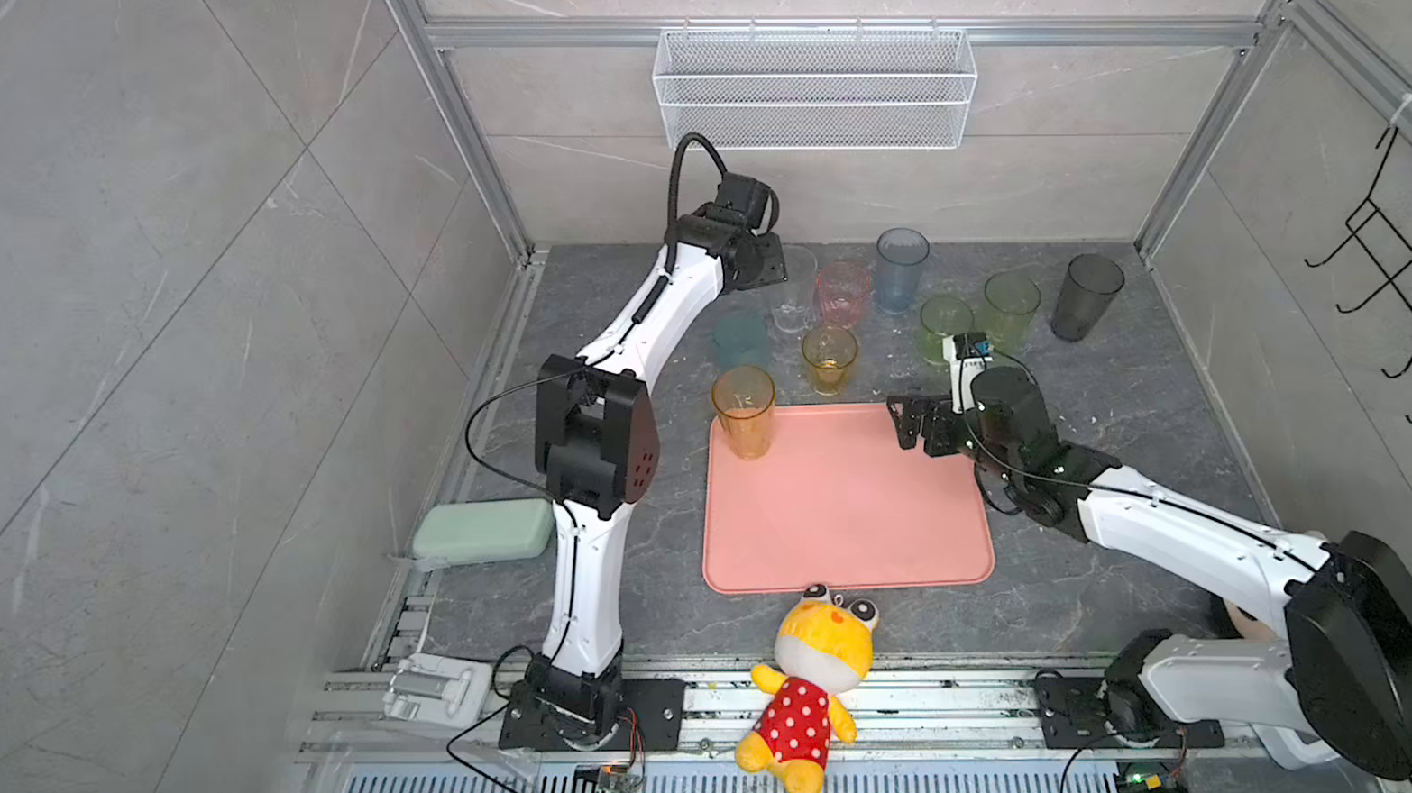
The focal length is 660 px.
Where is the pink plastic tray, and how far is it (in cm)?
(832, 489), 92.7 cm
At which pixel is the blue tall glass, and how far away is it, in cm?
(901, 258), 103.4 cm
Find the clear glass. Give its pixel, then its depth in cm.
(790, 319), 109.4 cm
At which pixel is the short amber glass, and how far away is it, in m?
(828, 351), 1.047 m
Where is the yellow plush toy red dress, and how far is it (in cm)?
(824, 644), 73.2 cm
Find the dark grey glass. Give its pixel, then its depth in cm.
(1093, 281), 100.5 cm
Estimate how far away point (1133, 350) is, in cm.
109.2
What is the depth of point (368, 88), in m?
0.851
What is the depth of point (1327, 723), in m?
0.444
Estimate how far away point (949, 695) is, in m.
0.773
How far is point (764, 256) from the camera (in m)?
0.878
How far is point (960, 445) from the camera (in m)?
0.750
